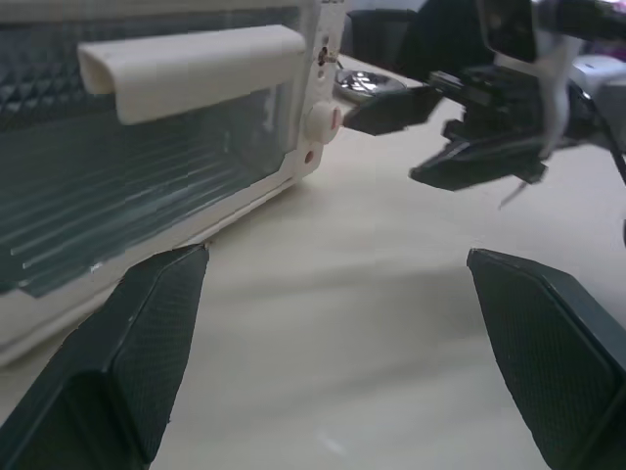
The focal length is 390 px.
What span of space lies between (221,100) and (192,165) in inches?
4.03

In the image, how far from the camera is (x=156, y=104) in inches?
6.71

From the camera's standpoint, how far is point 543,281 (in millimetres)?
72

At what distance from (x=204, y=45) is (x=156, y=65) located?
0.106 feet

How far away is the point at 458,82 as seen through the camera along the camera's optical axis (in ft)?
0.827

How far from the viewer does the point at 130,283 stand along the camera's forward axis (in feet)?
0.236

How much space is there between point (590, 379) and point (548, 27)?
0.213 meters

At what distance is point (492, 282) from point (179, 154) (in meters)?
0.249

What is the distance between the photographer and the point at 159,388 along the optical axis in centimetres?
7.0

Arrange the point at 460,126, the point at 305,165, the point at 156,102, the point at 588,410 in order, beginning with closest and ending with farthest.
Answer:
the point at 588,410
the point at 156,102
the point at 460,126
the point at 305,165

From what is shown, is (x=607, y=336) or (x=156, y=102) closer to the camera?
(x=607, y=336)

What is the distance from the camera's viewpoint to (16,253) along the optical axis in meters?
0.198

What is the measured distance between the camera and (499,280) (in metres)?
0.086

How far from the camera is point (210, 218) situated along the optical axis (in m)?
0.286

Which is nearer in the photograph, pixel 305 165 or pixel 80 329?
pixel 80 329

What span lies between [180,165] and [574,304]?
0.269 meters

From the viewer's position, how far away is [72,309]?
21.0cm

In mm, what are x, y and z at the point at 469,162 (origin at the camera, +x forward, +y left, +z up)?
(224, -91, 43)

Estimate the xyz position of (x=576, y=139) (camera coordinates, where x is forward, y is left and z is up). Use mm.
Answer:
(244, -169, 62)

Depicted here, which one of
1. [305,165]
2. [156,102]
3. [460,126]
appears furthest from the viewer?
[305,165]

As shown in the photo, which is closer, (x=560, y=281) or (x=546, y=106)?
(x=560, y=281)

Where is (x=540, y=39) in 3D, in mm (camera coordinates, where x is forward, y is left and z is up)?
(208, -124, 108)

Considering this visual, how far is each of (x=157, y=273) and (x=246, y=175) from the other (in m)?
0.249
